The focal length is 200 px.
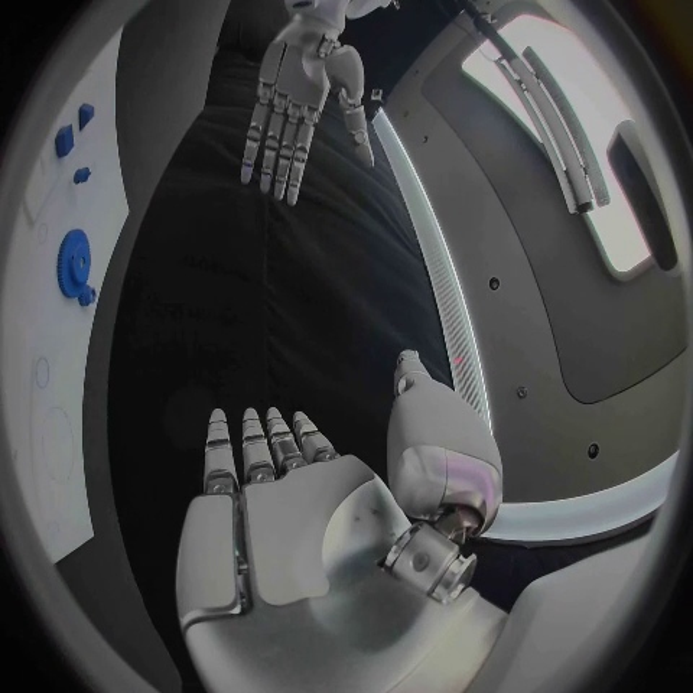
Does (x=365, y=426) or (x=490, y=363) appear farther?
(x=490, y=363)

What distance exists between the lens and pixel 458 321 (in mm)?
1285

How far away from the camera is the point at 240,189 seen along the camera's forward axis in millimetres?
638

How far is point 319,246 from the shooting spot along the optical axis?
0.846 metres

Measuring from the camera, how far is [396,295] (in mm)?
1140

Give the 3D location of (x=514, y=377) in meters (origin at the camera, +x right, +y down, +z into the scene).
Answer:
(1.358, 0.200, 1.157)

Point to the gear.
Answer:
[72,266]

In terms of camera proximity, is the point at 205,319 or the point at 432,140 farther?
the point at 432,140

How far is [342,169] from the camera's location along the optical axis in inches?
46.57

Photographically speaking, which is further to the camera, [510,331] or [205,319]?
[510,331]

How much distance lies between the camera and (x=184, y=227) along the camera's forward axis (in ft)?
1.533

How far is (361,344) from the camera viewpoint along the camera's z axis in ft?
2.828

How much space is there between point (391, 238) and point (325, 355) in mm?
979

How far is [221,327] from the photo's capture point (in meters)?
0.510

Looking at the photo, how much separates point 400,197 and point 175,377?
2.120 metres

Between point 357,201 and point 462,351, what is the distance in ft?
3.672

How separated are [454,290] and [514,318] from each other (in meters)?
0.527

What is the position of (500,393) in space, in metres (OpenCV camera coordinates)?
(1.299, 0.313, 1.259)
